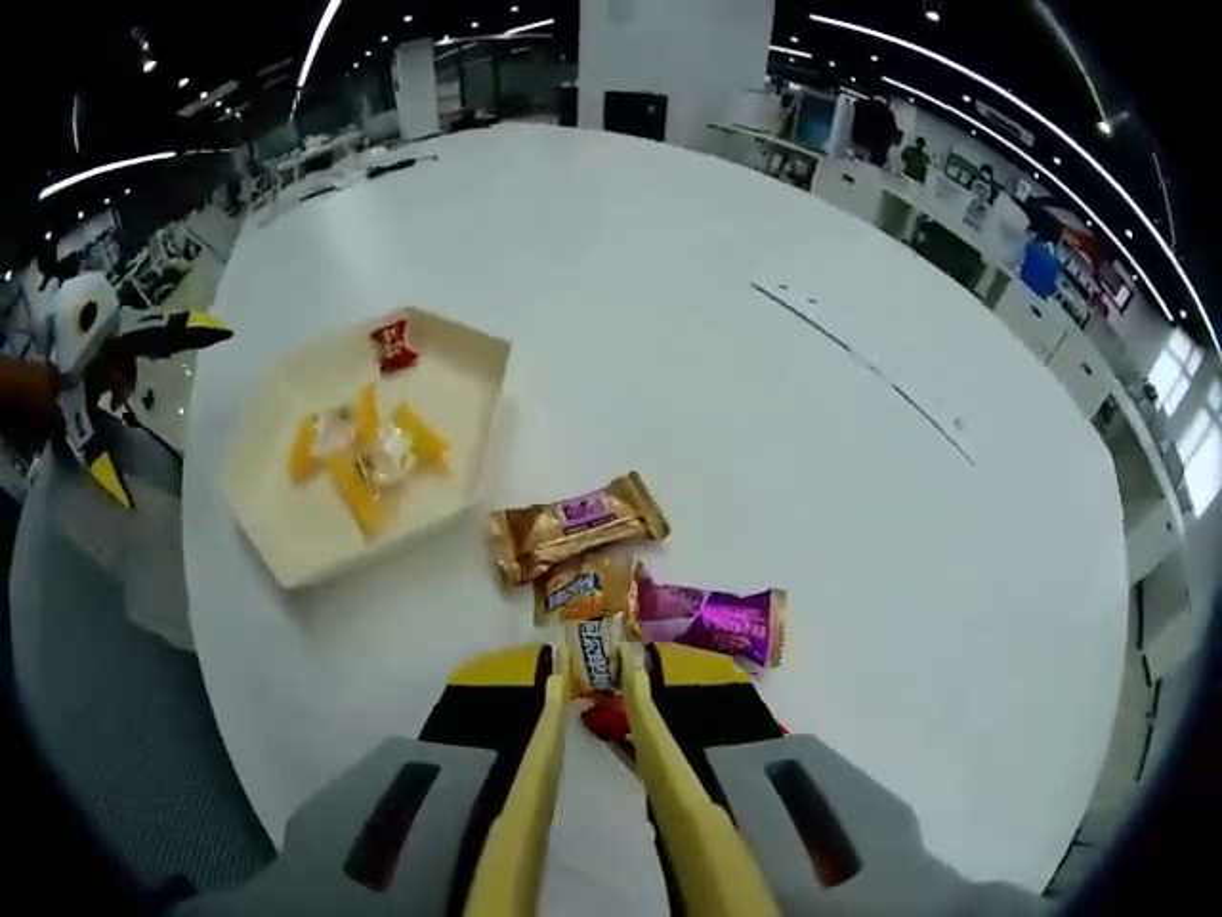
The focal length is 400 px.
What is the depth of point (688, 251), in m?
0.41
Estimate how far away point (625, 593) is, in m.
0.18
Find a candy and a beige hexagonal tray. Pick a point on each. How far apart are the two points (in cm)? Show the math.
Candy: pixel (541, 535), depth: about 18.6 cm
Beige hexagonal tray: pixel (302, 533), depth: about 19.1 cm
Offset across the image: about 15.3 cm
Depth offset = 19.1 - 18.6 = 0.5 cm
Distance = sqrt(offset across the image^2 + depth offset^2) = sqrt(15.3^2 + 0.5^2) = 15.3 cm
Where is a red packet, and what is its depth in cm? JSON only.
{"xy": [396, 354], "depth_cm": 26.4}
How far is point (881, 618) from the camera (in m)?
0.18
